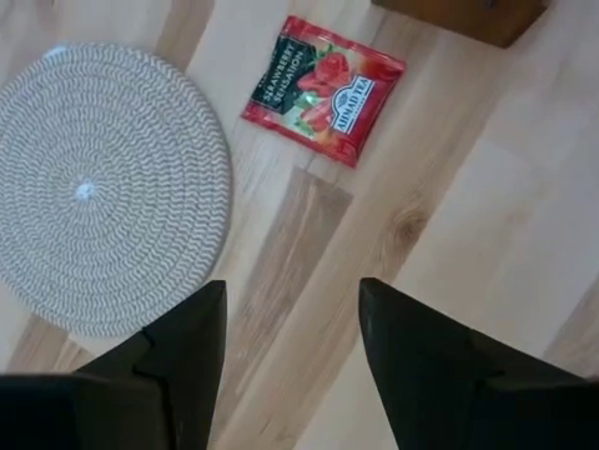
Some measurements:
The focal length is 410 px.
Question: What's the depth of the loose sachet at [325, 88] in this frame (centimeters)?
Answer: 23.3

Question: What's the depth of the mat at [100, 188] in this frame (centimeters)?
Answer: 26.9

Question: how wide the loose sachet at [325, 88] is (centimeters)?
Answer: 7.0

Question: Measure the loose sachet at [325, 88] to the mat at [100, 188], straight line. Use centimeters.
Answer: 15.8

